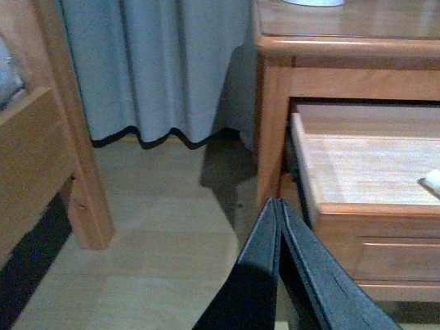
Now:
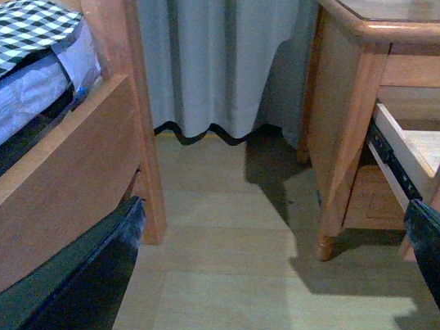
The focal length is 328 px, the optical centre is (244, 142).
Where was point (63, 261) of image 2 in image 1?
on the gripper
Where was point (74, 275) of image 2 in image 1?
on the gripper
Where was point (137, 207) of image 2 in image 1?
on the gripper
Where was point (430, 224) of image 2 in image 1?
on the gripper
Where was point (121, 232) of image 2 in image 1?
on the gripper
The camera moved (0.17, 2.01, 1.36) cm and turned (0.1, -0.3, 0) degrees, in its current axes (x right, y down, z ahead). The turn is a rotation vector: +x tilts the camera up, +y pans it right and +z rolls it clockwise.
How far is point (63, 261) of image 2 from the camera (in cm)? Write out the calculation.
In image 1: it moves with the camera, so can't triangulate
Depth: about 7.1 cm
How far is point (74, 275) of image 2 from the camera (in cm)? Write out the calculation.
In image 1: it moves with the camera, so can't triangulate
Depth: about 6.7 cm
